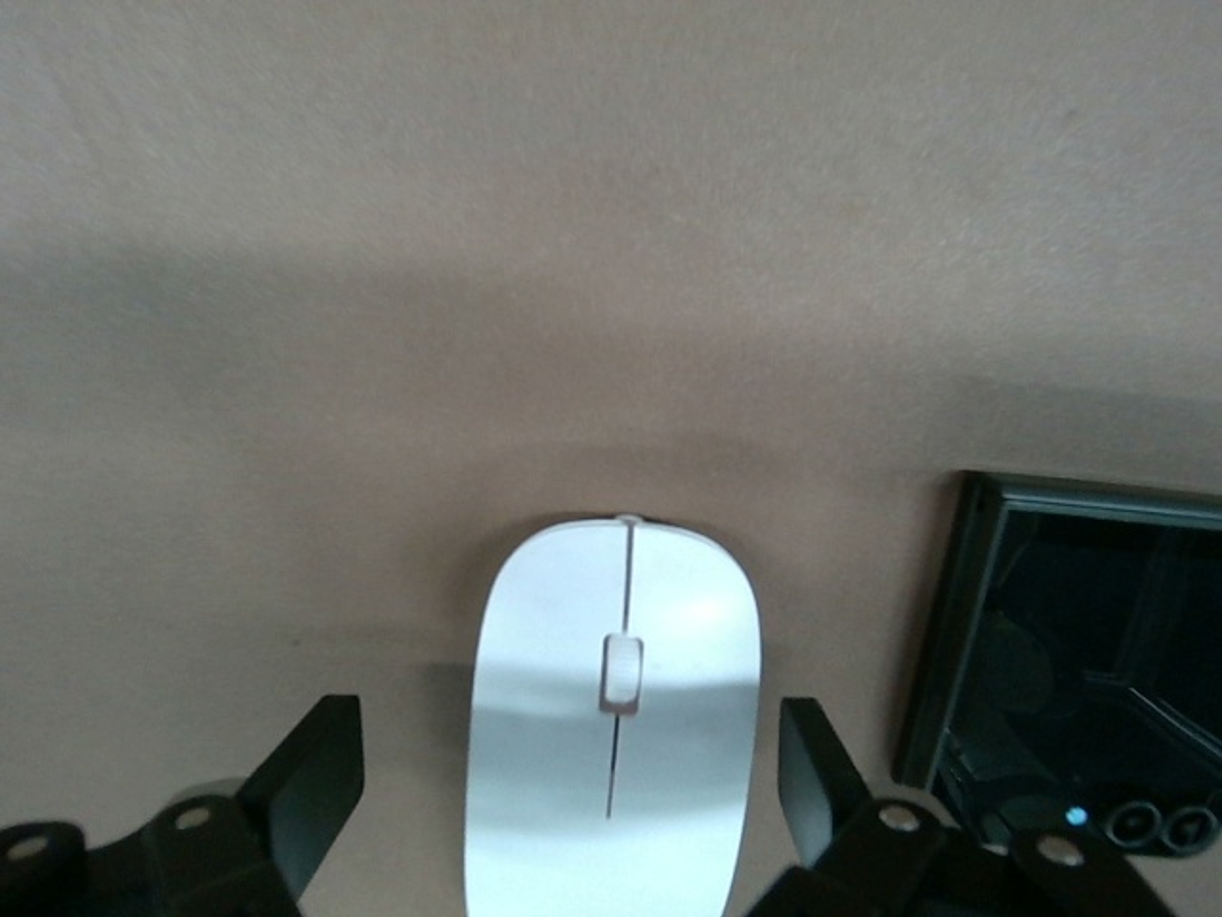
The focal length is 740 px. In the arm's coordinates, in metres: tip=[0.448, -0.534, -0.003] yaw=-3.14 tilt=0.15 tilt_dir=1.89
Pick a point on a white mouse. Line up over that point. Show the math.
White mouse: pixel (615, 736)
Spot straight below the gripper: (570, 746)
Error right in the image ≈ 0.009 m
Error up in the image ≈ 0.016 m
Image right, in the arm's axes = (cos(yaw), sin(yaw)) = (cos(-3.14), sin(-3.14)) = (-1.000, -0.002)
Image up, in the arm's axes = (-sin(yaw), cos(yaw)) = (0.002, -1.000)
Move = error right × image right + error up × image up = 0.009 × (-1.000, -0.002) + 0.016 × (0.002, -1.000) = (-0.009, -0.016) m
New position = tip + move = (0.448, -0.534) + (-0.009, -0.016) = (0.439, -0.550) m
Length of the move = √((-0.009)² + (-0.016)²) = 0.018 m
Lined up already (within 0.02 m)? 0.018 < 0.02, so yes
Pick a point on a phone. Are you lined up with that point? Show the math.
Phone: pixel (1072, 660)
Spot straight below the gripper: (570, 746)
Error right in the image ≈ 0.107 m
Error up in the image ≈ 0.021 m
Image right, in the arm's axes = (cos(yaw), sin(yaw)) = (cos(-3.14), sin(-3.14)) = (-1.000, -0.002)
Image up, in the arm's axes = (-sin(yaw), cos(yaw)) = (0.002, -1.000)
Move = error right × image right + error up × image up = 0.107 × (-1.000, -0.002) + 0.021 × (0.002, -1.000) = (-0.107, -0.021) m
New position = tip + move = (0.448, -0.534) + (-0.107, -0.021) = (0.341, -0.555) m
Length of the move = √((-0.107)² + (-0.021)²) = 0.109 m
Lined up (within 0.02 m)? 0.109 ≥ 0.02, so no
